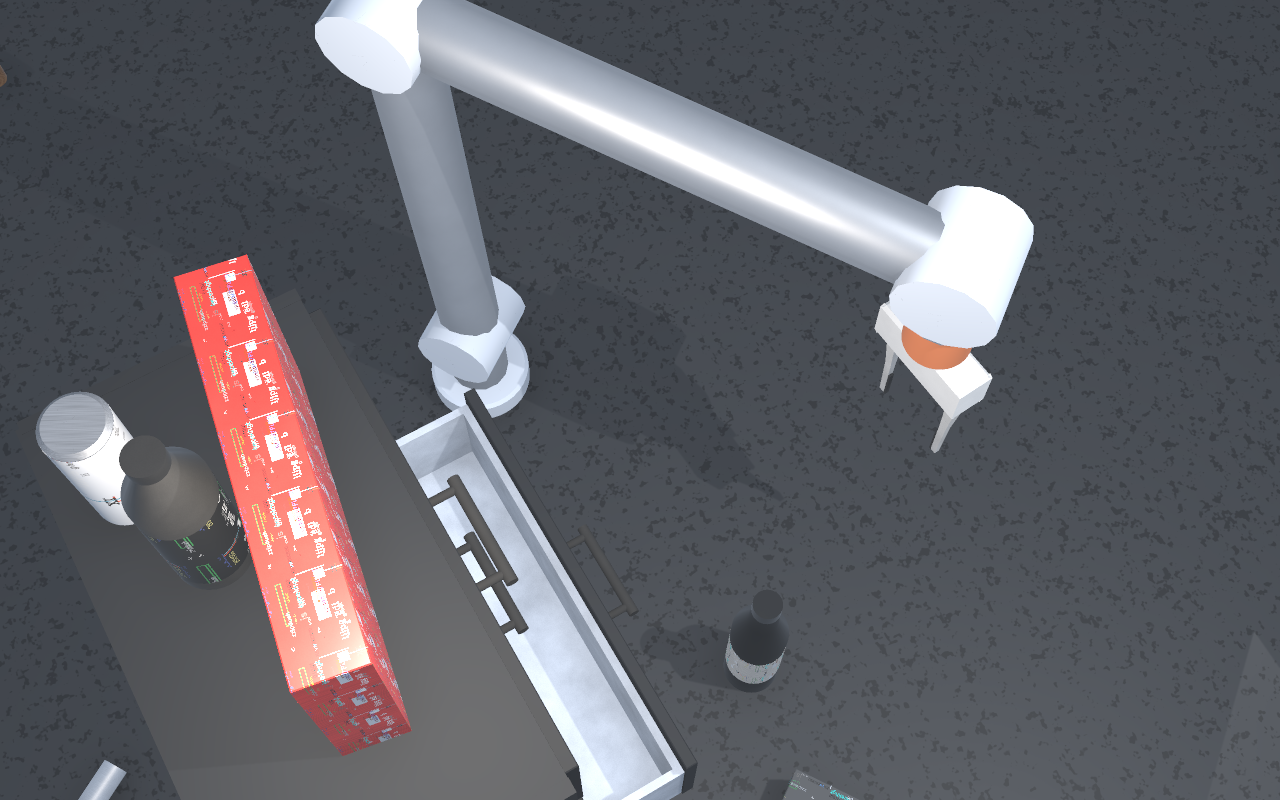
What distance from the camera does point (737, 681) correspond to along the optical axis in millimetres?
1637

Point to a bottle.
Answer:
(756, 643)

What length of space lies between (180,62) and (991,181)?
1090mm

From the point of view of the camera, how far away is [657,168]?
119.3 centimetres

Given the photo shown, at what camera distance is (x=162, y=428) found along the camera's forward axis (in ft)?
3.864

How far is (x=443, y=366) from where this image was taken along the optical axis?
1711 millimetres

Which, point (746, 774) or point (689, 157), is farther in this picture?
point (746, 774)

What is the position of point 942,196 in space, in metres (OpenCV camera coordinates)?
(0.241, -0.162, 1.194)

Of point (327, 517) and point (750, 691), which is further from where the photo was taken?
point (750, 691)

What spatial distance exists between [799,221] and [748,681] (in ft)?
2.053

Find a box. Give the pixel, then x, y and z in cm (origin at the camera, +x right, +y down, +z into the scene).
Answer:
(290, 510), at (-22.2, 7.0, 95.2)

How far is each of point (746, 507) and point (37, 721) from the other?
82.4 cm

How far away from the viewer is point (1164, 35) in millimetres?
2048

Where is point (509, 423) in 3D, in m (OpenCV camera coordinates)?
(-0.156, 0.028, 1.797)

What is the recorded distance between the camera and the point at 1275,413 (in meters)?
1.809

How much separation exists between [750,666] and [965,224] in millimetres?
593

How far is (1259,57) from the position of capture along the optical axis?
203.3 centimetres

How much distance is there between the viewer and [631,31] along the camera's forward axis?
6.708ft
